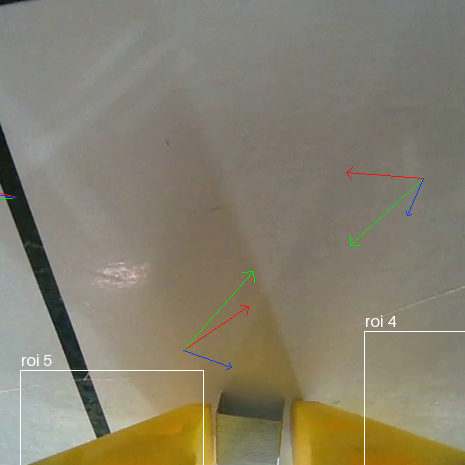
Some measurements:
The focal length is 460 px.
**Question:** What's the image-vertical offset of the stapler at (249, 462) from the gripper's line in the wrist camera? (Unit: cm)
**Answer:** Target offset 0.8 centimeters down.

